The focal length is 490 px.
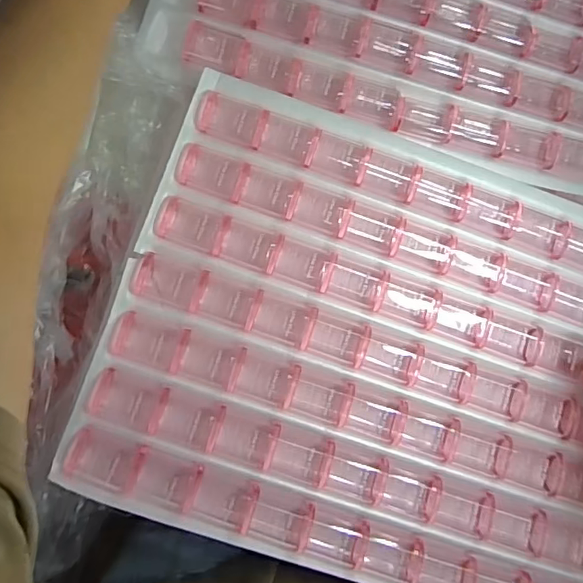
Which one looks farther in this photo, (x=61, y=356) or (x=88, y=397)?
(x=61, y=356)

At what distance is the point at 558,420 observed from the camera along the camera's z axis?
375 mm

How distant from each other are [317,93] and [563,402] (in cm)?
29.4

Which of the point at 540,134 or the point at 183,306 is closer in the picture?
the point at 183,306

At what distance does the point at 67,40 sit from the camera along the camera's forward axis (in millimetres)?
221

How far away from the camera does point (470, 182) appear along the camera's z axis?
1.192ft

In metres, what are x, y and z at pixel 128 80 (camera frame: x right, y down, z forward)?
(-0.117, -0.154, 0.336)

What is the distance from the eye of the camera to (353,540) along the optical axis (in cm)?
36.5

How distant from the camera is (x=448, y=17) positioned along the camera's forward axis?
36.6 cm

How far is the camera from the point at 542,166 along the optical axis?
38.9 centimetres

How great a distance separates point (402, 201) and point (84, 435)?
0.913ft

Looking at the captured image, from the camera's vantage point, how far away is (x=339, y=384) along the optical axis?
0.365 m

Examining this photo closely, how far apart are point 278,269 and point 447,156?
0.160 meters

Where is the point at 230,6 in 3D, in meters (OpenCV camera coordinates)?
(-0.048, -0.223, 0.356)

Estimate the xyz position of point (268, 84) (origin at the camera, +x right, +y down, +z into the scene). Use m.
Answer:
(-0.018, -0.160, 0.359)

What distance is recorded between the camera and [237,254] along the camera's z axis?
0.353m

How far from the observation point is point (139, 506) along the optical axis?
34.9 centimetres

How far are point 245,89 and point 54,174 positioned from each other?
0.169 meters

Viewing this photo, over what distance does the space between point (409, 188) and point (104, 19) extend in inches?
9.07

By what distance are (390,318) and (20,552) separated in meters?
0.255
